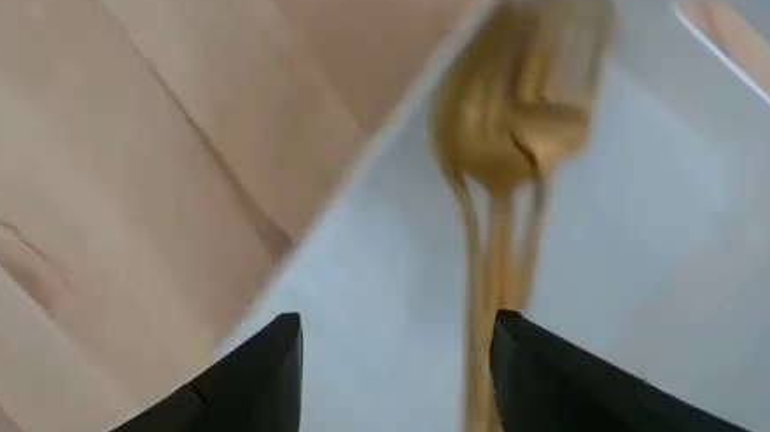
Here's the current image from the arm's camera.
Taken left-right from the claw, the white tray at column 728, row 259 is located 138 millimeters right.
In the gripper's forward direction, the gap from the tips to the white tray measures 109 millimeters.
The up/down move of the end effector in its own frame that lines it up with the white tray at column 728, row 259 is 32 millimeters down.
